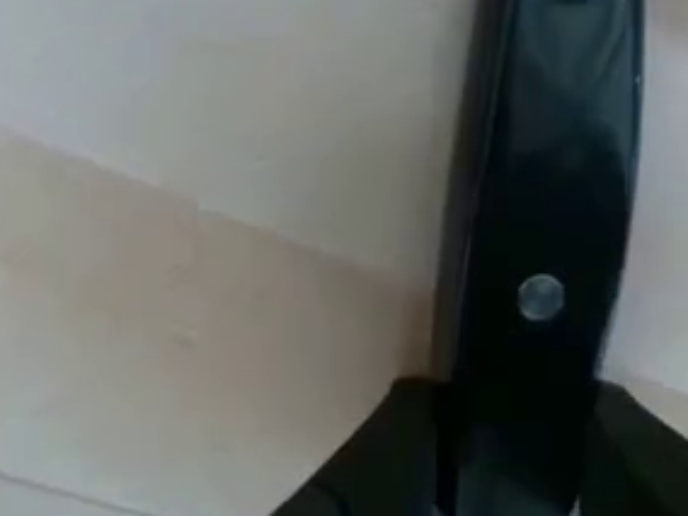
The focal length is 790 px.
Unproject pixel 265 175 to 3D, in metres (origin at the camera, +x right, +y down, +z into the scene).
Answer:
(-0.009, -0.009, 0.092)

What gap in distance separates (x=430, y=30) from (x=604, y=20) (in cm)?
1.9

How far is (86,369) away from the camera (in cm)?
9.7

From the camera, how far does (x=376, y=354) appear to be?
0.323 feet

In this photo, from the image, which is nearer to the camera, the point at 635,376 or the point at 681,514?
the point at 681,514

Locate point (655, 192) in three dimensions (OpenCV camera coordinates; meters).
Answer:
(0.039, -0.008, 0.095)

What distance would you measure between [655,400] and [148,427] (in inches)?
2.60

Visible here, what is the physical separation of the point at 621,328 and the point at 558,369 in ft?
0.047

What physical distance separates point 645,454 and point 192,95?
6.2 centimetres

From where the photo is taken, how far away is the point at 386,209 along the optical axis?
0.094 metres

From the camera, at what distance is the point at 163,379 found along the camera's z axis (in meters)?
0.098

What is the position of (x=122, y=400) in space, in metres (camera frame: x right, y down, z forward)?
(-0.026, 0.017, 0.098)

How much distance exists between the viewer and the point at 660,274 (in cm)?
9.8

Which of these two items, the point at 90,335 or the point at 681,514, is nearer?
the point at 681,514

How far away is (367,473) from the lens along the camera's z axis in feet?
0.249

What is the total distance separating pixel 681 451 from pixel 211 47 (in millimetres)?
66

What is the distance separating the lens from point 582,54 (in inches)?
3.31

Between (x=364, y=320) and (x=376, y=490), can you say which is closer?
(x=376, y=490)

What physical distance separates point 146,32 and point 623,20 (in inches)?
2.02

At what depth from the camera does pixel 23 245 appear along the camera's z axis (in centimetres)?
9.3

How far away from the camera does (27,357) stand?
0.315 feet
